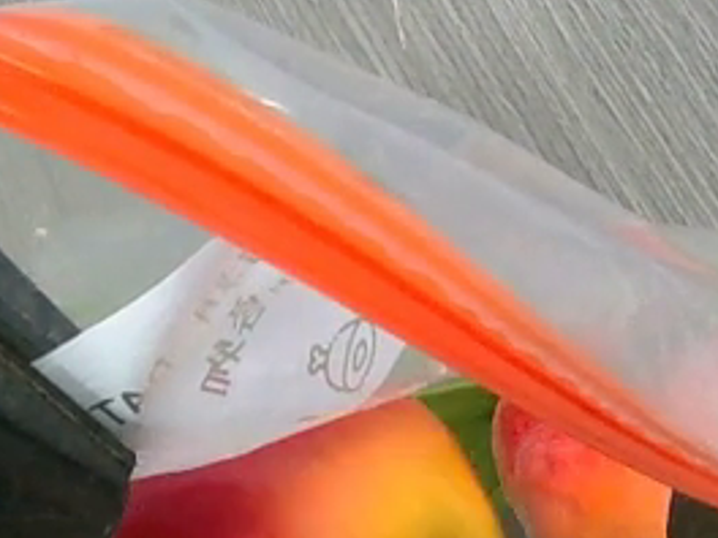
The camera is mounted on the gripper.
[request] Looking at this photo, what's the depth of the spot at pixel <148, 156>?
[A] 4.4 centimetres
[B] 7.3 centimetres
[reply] [B]
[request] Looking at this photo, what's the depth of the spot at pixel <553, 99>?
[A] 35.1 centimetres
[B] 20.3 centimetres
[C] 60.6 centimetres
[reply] [A]
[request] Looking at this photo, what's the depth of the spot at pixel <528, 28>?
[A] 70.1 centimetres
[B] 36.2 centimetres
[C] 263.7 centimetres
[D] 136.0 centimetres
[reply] [B]
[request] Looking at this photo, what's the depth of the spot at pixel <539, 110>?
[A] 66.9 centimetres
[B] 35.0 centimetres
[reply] [B]
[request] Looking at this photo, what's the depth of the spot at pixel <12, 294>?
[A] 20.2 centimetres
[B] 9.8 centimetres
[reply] [B]
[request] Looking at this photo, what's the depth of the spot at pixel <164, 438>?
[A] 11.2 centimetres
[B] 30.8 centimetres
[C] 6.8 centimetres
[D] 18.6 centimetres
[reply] [A]
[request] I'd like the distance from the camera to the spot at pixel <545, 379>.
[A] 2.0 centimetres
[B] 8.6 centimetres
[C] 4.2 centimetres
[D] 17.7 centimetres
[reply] [B]
